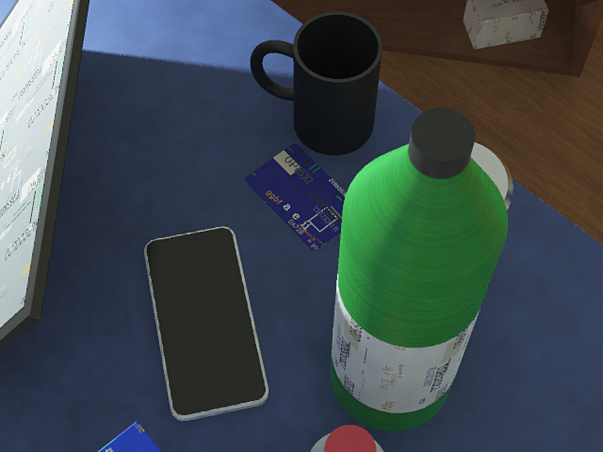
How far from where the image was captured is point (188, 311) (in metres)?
0.78

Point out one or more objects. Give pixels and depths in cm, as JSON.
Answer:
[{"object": "mug", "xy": [321, 100], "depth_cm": 79.4}, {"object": "bottle", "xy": [413, 272], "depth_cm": 53.8}]

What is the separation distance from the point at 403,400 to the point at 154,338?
0.654ft

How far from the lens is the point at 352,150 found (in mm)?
857

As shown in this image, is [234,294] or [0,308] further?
[234,294]

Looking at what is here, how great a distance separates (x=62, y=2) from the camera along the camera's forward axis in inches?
28.66

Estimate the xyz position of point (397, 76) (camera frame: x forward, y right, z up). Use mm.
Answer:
(1844, 167, 260)

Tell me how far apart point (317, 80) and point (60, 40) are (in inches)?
7.36

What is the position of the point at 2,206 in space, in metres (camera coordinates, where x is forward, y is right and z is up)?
(0.705, -0.199, 0.013)

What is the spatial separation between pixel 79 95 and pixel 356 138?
9.30 inches

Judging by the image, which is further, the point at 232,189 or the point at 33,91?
the point at 232,189

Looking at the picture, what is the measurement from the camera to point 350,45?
2.723ft

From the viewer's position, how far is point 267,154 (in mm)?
857

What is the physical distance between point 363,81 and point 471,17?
111.0cm

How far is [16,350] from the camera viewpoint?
775 millimetres

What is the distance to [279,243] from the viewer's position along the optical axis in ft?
2.69

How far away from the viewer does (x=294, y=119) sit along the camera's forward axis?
0.86 meters
